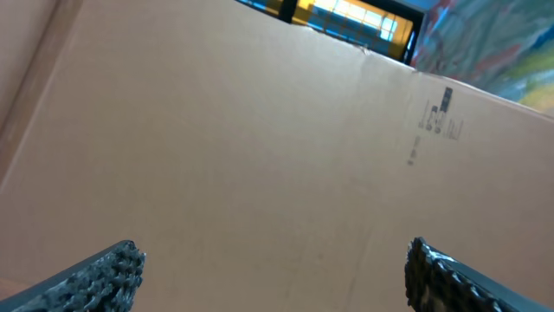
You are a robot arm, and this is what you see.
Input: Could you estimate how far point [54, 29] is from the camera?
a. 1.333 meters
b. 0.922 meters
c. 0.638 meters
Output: c. 0.638 meters
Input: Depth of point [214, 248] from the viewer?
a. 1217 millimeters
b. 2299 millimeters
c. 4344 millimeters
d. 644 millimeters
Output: d. 644 millimeters
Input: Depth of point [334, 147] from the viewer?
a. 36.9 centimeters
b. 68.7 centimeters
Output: b. 68.7 centimeters
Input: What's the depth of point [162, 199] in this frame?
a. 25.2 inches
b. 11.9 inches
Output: a. 25.2 inches
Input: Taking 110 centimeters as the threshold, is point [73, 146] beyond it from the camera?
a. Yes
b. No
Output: b. No
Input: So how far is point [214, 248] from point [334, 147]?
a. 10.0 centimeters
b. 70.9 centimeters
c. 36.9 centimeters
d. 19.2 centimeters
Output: c. 36.9 centimeters
